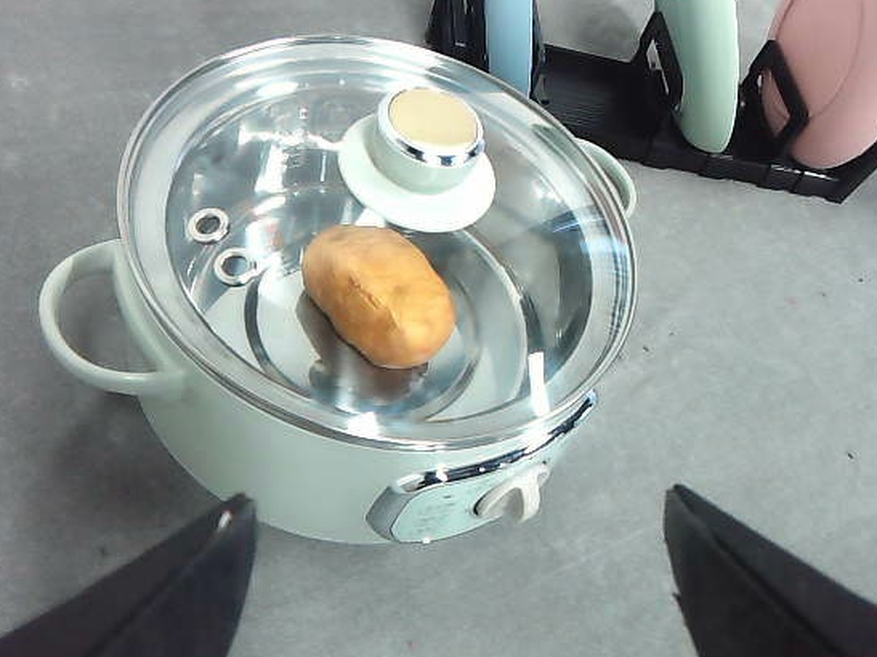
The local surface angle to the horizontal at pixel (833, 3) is 75 degrees.
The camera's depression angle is 54 degrees.
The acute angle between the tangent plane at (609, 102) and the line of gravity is 89 degrees.
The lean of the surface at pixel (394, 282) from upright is 84 degrees.
